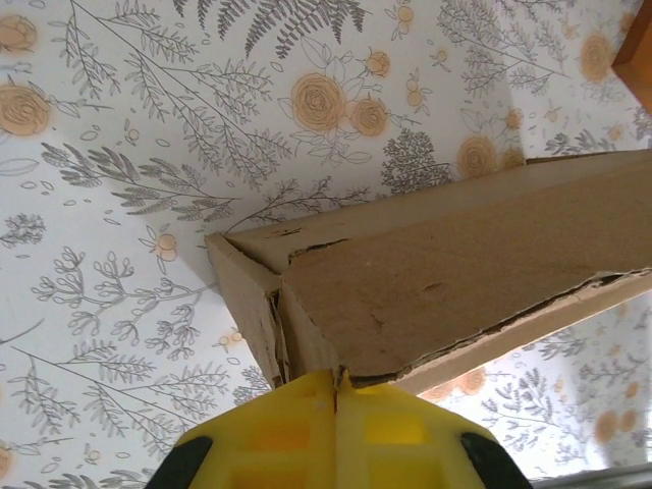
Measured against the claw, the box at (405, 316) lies right.
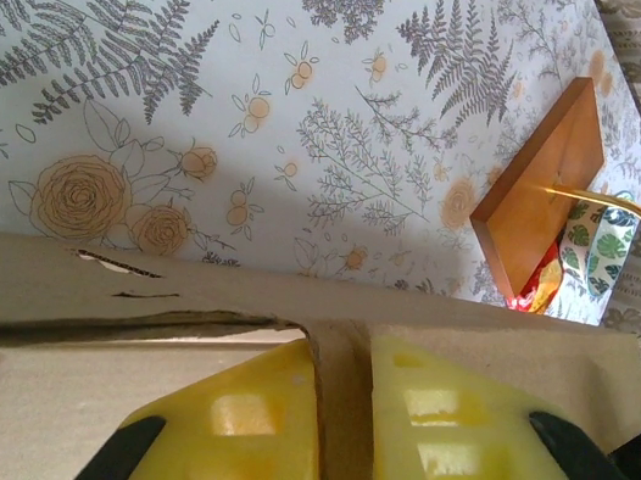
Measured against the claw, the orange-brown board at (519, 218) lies right.
